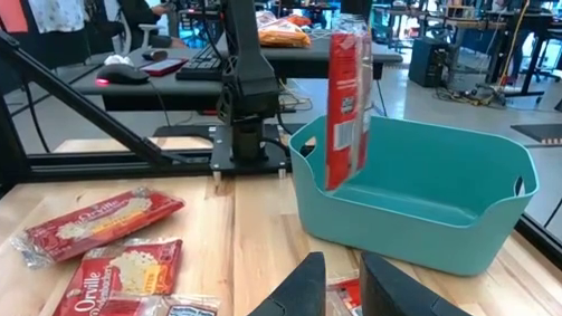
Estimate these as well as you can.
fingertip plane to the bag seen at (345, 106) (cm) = 29.3
